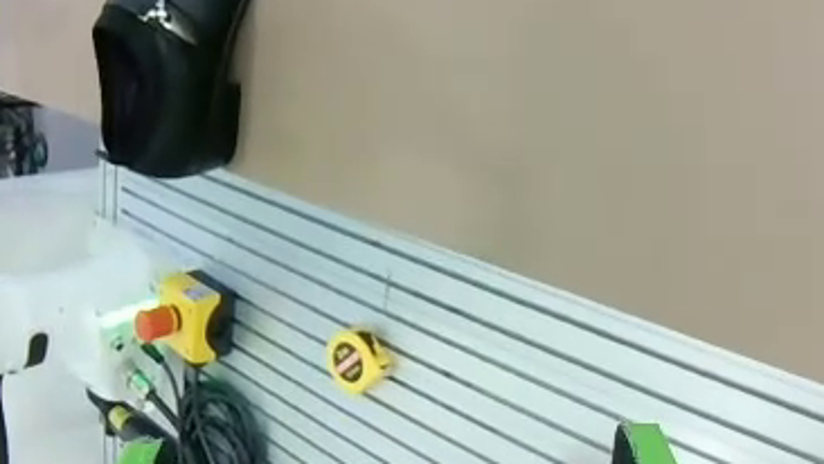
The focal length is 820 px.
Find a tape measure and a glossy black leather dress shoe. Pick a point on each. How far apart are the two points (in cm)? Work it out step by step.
Tape measure: pixel (359, 359), depth ≈ 74.7 cm
Glossy black leather dress shoe: pixel (167, 25), depth ≈ 55.8 cm
Difference in the image plane ≈ 29.9 cm
Depth difference = 74.7 - 55.8 = 18.9 cm
Total distance = sqrt(difference in the image plane^2 + depth difference^2) = sqrt(29.9^2 + 18.9^2) = 35.4 cm
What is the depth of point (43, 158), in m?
2.936
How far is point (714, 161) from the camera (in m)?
0.384
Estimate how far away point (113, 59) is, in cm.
57.8
